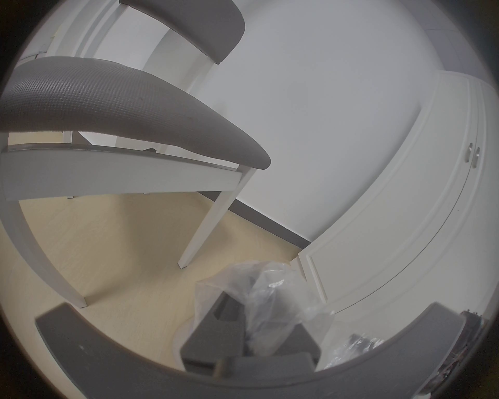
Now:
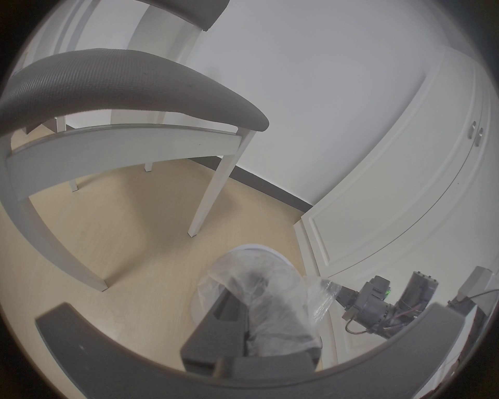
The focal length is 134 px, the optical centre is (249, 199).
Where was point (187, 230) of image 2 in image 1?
[177, 260]
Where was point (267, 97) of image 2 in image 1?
[270, 134]
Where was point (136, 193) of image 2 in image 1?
[131, 214]
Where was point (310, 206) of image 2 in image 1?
[308, 242]
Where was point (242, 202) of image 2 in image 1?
[238, 236]
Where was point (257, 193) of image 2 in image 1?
[254, 227]
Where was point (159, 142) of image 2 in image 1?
[154, 173]
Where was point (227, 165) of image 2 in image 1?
[226, 198]
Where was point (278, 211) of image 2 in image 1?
[275, 246]
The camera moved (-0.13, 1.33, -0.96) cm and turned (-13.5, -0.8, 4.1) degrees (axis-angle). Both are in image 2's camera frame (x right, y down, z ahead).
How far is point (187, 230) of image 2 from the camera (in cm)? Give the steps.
In image 1: (177, 260)
Lens distortion: too large to triangulate
Depth ≈ 46.0 cm
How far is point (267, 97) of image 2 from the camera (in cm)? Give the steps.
In image 1: (270, 134)
Lens distortion: too large to triangulate
Depth ≈ 54.4 cm
